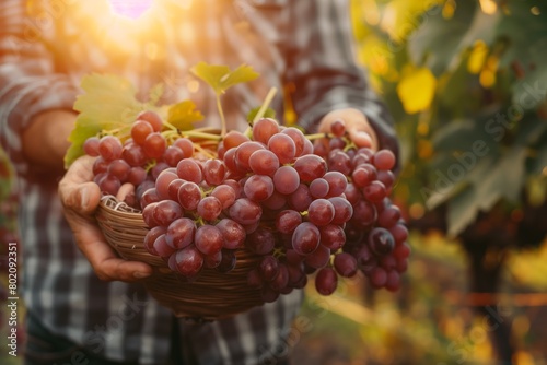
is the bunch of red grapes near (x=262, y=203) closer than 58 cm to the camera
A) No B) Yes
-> A
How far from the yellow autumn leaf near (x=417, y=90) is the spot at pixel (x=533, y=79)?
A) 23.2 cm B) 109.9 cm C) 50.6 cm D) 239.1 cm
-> C
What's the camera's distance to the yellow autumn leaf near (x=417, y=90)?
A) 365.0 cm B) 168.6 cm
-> B
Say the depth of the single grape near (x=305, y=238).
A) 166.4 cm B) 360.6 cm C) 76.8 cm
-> C
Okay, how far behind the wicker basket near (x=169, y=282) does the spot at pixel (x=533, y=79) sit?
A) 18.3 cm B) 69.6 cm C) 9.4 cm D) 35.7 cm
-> D
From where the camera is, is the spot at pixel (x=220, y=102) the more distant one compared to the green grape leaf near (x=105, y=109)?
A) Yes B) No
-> A
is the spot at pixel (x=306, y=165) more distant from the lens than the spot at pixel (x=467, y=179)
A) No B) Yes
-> A
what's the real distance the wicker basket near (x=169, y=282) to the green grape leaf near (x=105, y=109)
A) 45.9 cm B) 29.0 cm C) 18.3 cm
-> C
